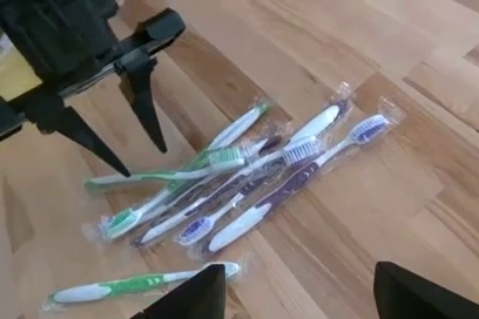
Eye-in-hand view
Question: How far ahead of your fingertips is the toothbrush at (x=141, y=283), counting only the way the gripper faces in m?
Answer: 0.180 m

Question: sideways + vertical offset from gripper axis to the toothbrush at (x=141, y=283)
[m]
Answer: Left by 0.118 m / down by 0.112 m

